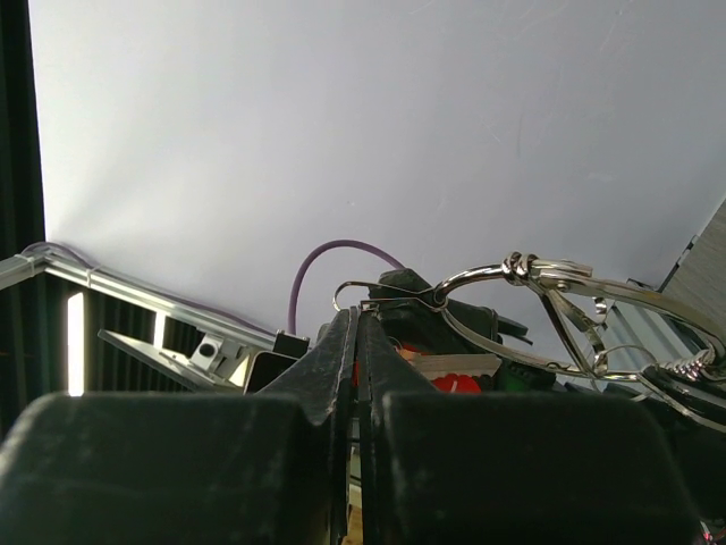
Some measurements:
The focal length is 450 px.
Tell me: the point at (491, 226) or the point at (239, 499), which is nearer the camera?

The point at (239, 499) sits closer.

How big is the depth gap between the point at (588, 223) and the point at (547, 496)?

Depth difference is 56.1 cm.

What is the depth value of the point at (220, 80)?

It's about 60.8 cm away.

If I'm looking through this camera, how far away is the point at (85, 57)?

Maybe 63.1 cm.

